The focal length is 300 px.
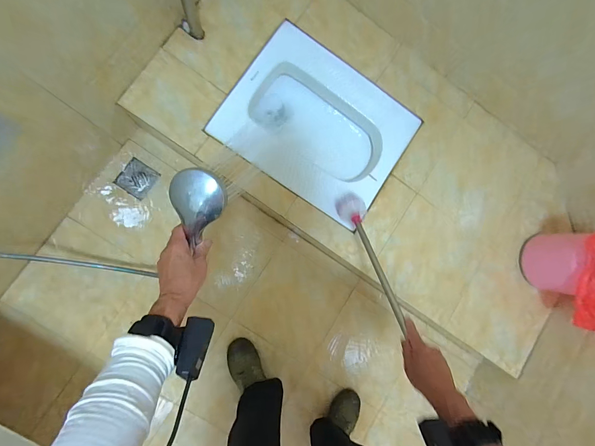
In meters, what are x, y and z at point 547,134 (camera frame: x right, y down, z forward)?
(0.794, -0.280, 0.955)

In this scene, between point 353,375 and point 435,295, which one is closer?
point 435,295

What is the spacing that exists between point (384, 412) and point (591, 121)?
1.10 metres

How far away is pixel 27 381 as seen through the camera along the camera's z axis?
0.91 meters

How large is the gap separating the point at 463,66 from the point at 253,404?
3.909ft

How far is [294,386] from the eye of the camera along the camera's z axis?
3.181 ft

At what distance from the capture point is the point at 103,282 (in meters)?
0.91

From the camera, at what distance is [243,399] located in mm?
916

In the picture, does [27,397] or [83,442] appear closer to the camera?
[83,442]

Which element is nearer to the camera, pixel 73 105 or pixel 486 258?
pixel 73 105

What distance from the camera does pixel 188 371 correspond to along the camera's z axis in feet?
1.15

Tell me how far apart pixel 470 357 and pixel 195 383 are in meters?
0.98

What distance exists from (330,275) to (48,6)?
93.0 centimetres

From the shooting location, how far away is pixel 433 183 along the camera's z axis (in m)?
0.93

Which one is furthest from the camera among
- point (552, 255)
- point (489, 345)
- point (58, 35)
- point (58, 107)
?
point (489, 345)

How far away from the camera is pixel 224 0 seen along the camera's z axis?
848 mm

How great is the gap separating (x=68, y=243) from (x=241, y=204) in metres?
0.53

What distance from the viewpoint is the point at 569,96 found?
0.84 meters

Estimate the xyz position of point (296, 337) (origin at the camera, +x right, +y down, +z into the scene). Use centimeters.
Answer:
(-0.3, 37.2, 97.4)

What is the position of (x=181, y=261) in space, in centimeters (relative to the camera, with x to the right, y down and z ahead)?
(-17.0, 5.6, 44.0)

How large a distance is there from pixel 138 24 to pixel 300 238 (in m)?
0.73

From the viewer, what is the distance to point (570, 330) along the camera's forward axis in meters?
0.90

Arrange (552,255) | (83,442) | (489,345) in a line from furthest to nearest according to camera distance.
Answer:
(489,345) > (552,255) > (83,442)
